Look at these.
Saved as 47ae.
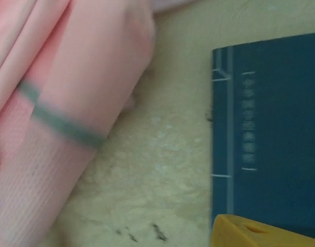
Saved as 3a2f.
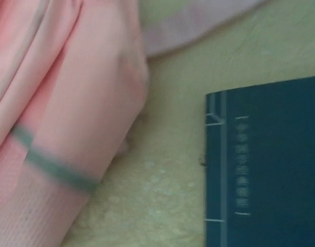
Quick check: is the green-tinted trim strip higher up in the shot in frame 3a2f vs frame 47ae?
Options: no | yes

no

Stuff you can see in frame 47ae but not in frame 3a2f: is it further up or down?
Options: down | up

down

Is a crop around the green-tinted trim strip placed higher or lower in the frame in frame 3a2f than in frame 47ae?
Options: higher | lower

lower

